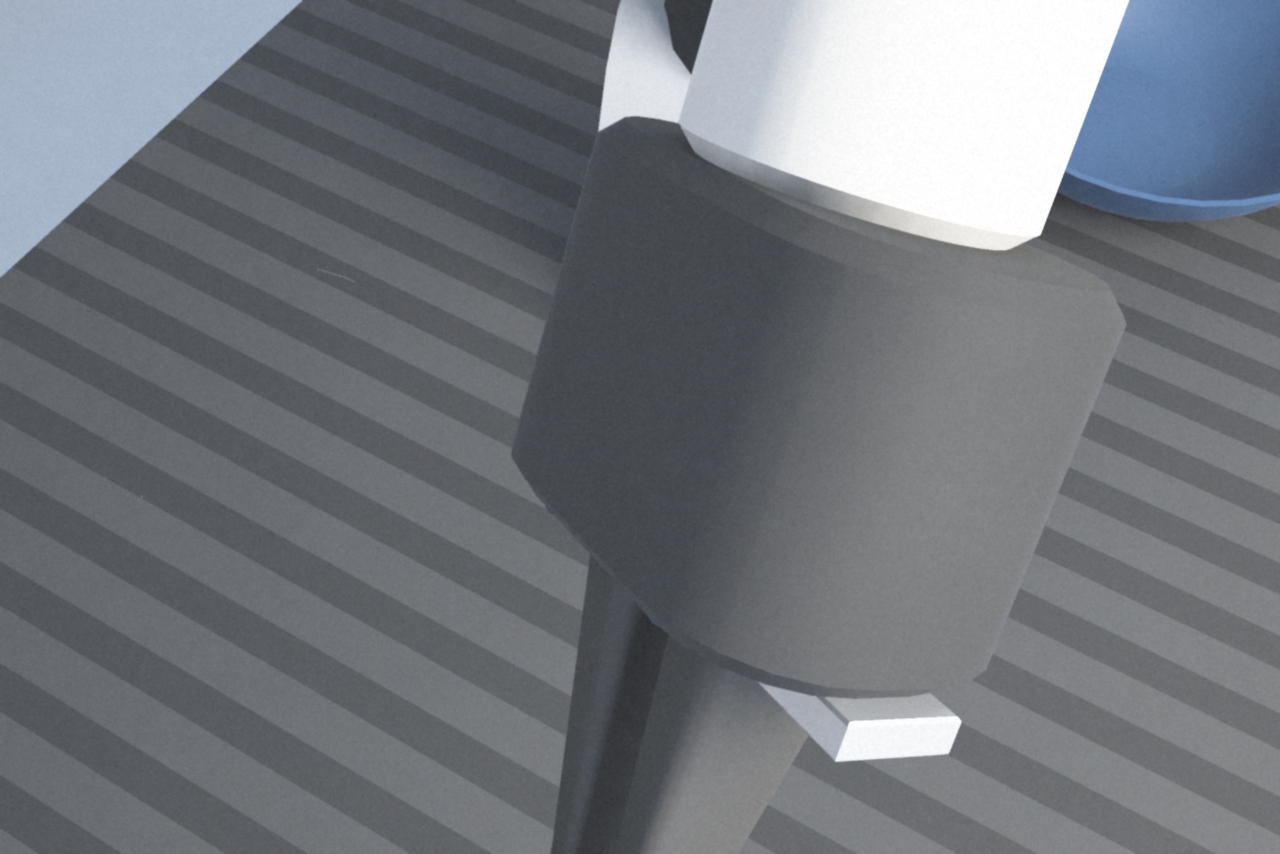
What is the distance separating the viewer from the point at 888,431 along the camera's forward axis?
16.6 centimetres

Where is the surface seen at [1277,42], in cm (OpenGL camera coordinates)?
(28.7, 17.3, -63.3)

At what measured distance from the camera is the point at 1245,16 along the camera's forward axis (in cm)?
64.2

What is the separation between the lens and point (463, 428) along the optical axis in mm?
536

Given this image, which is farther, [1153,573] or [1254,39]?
[1254,39]

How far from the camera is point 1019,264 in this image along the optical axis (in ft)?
0.59

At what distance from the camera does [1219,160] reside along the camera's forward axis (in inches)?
24.47

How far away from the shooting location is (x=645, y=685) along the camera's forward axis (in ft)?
0.75

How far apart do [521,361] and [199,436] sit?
0.13 metres

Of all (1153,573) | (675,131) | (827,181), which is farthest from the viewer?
(1153,573)

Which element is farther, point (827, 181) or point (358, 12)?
point (358, 12)

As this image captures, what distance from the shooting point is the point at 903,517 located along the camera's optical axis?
17.0 cm

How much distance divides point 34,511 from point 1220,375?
45.8 cm

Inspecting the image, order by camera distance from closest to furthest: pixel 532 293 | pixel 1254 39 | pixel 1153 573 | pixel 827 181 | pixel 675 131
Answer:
pixel 827 181, pixel 675 131, pixel 1153 573, pixel 532 293, pixel 1254 39

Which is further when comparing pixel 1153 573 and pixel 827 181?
pixel 1153 573

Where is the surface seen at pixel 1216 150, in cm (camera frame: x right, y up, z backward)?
(25.7, 12.3, -62.5)

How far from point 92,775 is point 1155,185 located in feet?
1.59

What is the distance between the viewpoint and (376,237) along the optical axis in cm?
58.9

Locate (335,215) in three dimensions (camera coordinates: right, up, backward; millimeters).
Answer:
(-129, 90, -595)

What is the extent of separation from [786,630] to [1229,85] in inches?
22.09

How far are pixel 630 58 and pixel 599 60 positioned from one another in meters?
0.20

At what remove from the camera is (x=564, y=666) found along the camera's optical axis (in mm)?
483

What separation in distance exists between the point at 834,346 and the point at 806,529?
23 millimetres
